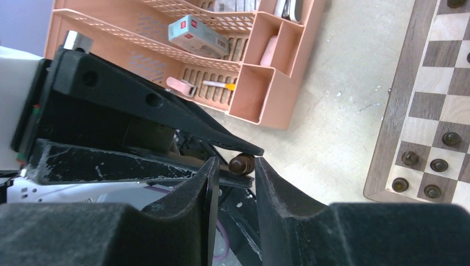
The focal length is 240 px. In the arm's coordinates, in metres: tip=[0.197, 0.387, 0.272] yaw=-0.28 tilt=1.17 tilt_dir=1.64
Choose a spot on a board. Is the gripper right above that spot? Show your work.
Board: at (428, 106)
Spot straight below the gripper: (247, 162)
Error right in the image ≈ 0.099 m
Error up in the image ≈ 0.068 m
Image right, in the arm's axes = (cos(yaw), sin(yaw)) = (cos(-0.28), sin(-0.28)) = (0.961, -0.276)
Image up, in the arm's axes = (-sin(yaw), cos(yaw)) = (0.276, 0.961)
Move = error right × image right + error up × image up = 0.099 × (0.961, -0.276) + 0.068 × (0.276, 0.961) = (0.114, 0.038) m
Target = tip + move = (0.197, 0.387) + (0.114, 0.038) = (0.311, 0.425) m
Length of the move = √(0.114² + 0.038²) = 0.120 m
Lined up (within 0.02 m)? 0.120 ≥ 0.02, so no
